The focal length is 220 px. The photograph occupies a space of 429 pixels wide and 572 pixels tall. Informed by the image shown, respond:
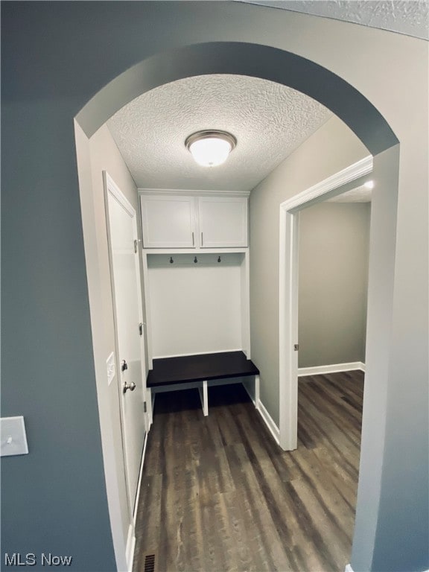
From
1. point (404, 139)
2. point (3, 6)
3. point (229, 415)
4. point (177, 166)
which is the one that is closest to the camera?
point (3, 6)

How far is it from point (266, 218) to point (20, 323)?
190cm

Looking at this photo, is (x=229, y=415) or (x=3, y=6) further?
(x=229, y=415)

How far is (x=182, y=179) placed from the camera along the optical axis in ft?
6.58

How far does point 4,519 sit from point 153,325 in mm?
2028

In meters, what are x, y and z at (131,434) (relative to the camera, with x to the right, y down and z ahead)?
(-0.56, 0.99, 1.45)

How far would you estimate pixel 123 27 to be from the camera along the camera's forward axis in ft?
1.89

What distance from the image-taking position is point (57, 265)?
2.03 feet

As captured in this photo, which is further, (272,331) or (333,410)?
(333,410)

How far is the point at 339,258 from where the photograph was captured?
300 cm

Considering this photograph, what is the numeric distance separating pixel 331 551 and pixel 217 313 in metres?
2.05

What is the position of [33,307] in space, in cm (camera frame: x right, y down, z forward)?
(-52, 6, 62)

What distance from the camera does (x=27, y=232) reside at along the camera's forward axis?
1.98 feet

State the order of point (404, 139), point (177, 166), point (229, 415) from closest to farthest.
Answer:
point (404, 139) → point (177, 166) → point (229, 415)

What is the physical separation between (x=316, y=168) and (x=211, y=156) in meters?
0.65

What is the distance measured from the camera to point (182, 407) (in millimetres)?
2490

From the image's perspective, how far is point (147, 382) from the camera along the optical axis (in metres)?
2.22

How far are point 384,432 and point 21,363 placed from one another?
1286mm

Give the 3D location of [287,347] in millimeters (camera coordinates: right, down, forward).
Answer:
(600, 508, 1796)

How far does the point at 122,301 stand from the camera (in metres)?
1.36

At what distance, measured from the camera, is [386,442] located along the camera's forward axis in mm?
848

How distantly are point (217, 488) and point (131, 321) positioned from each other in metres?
1.35

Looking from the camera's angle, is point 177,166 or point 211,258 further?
point 211,258
